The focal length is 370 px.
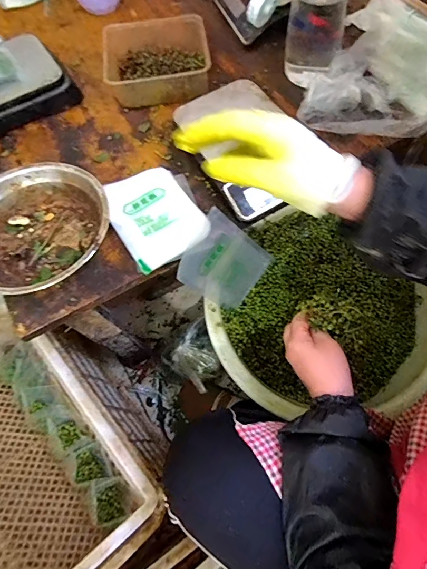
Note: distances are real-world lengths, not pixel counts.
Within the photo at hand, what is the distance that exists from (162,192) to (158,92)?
0.608 feet

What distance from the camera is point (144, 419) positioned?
0.83 meters

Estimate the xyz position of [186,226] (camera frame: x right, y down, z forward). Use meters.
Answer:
(-0.032, -0.082, 0.519)

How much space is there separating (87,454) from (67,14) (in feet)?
2.66

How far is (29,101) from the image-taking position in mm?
607

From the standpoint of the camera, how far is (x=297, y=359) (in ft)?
1.37

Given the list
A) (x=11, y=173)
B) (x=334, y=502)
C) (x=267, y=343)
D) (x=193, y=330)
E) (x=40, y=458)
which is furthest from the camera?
(x=193, y=330)

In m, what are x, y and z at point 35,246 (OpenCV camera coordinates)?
(-0.240, -0.054, 0.540)

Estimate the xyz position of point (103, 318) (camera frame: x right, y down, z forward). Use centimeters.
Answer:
(-17.2, 5.3, 62.4)

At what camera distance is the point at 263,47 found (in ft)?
2.16

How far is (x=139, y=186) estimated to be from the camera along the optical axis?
0.56 m

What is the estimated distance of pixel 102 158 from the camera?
594mm

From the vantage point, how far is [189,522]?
530mm

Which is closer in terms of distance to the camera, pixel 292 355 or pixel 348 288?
pixel 292 355

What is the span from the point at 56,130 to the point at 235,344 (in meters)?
0.45

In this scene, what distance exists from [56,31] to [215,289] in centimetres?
60.0

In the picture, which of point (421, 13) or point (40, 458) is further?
point (40, 458)

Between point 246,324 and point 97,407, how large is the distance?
0.26 m

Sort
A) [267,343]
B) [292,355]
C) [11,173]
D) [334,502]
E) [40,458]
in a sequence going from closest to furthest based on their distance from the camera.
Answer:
[334,502] → [292,355] → [11,173] → [267,343] → [40,458]

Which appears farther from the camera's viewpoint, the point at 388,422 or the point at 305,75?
the point at 305,75

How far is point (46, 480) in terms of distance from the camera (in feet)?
2.12

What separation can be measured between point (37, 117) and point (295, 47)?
0.45 metres

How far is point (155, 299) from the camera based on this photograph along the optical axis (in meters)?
0.94
